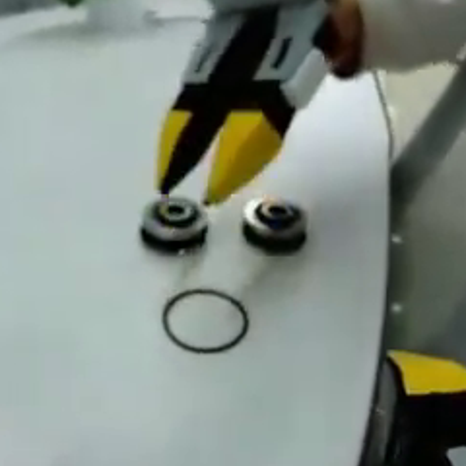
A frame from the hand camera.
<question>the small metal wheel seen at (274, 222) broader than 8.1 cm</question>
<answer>no</answer>
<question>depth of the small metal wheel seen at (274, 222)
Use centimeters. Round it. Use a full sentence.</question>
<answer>The estimated depth of the small metal wheel seen at (274, 222) from the camera is 25 cm.</answer>
